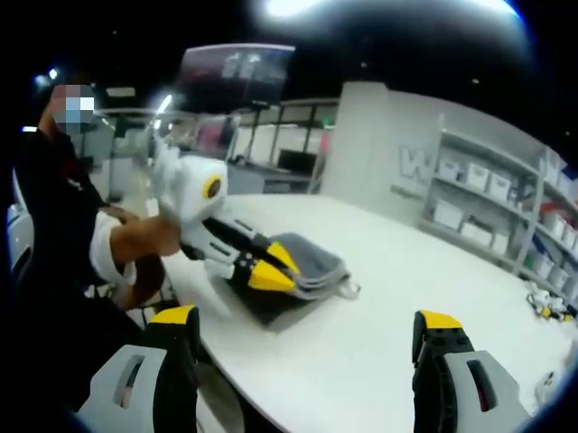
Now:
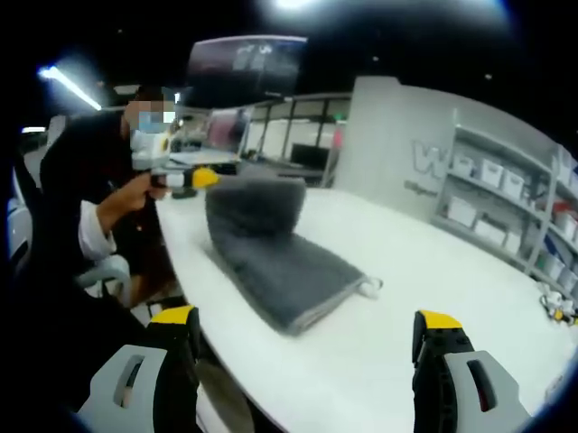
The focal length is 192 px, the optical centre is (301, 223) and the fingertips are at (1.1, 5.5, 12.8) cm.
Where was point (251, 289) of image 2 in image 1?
[238, 288]
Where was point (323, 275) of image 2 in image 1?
[308, 276]
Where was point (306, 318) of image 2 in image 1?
[288, 317]
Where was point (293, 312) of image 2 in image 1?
[276, 311]
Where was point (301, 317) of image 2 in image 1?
[283, 315]
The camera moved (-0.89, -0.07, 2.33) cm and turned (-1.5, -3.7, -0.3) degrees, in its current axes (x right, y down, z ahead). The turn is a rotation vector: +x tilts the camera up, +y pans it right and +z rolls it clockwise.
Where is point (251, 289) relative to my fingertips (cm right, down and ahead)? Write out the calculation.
Match in image 1: (238, 288)
Lens distortion: small
Corrected for the turn = (238, 288) rotated by (1.5, 3.7, 0.3) degrees = (252, 281)
Parallax in y = 281 - 289 = -8 px, too small to triangulate
Depth by eye ~ 23.8 cm
Right of the camera ~ -6.6 cm
Down from the camera ~ 8.7 cm
From the fingertips = (right, down, depth) - fingertips = (-6.6, 8.7, 23.8) - (1.1, 5.5, 12.8) = (-7.7, 3.2, 11.0) cm
Between the fingers? no
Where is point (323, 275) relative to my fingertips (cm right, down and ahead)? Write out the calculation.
Match in image 1: (308, 276)
Lens distortion: small
Corrected for the turn = (308, 276) rotated by (1.5, 3.7, 0.3) degrees = (320, 271)
Parallax in y = 271 - 275 = -4 px, too small to triangulate
Depth by eye ~ 27.9 cm
Right of the camera ~ 3.4 cm
Down from the camera ~ 7.8 cm
From the fingertips = (right, down, depth) - fingertips = (3.4, 7.8, 27.9) - (1.1, 5.5, 12.8) = (2.3, 2.3, 15.1) cm
Between the fingers? no
